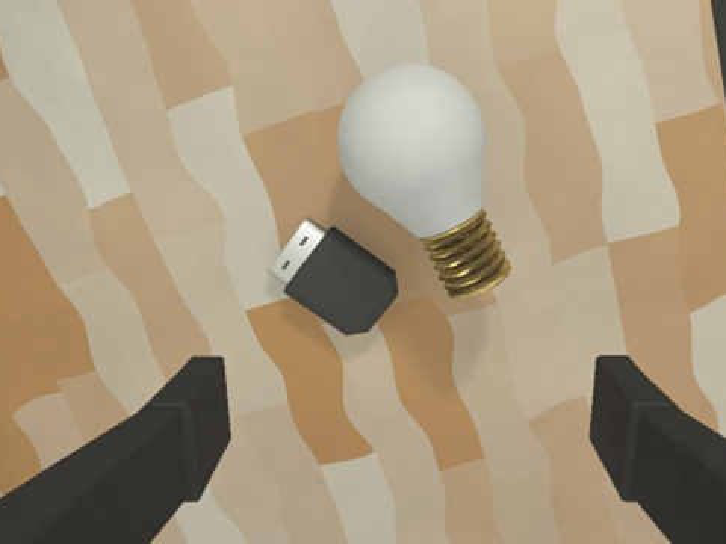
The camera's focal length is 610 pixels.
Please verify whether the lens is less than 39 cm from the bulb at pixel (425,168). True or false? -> true
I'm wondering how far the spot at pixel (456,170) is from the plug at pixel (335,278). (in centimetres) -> Roughly 7.2 cm.
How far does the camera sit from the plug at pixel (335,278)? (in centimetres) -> 24.0 cm, roughly.
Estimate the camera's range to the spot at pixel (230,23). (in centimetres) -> About 22.7 cm from the camera.
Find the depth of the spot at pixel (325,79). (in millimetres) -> That's 229 mm.
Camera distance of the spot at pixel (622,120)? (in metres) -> I'd say 0.223 m.
